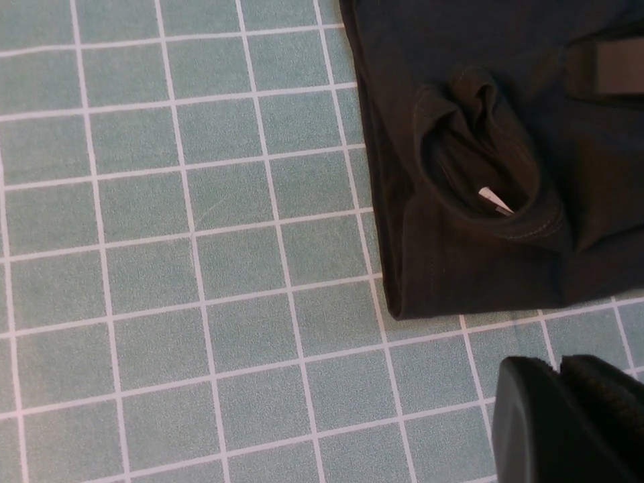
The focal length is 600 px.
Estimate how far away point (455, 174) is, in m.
0.357
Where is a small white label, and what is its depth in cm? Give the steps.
Pixel: (494, 200)
Opposite edges: (481, 188), (509, 215)
Size in pixels = √((509 - 481)² + (215 - 188)²) = 39 px
Actual size ≈ 2.2 cm
Depth = focal length · actual size / size in pixels = 600 · 2.2 / 39 = 33.8 cm
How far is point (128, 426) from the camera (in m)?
0.313
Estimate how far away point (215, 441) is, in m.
0.317
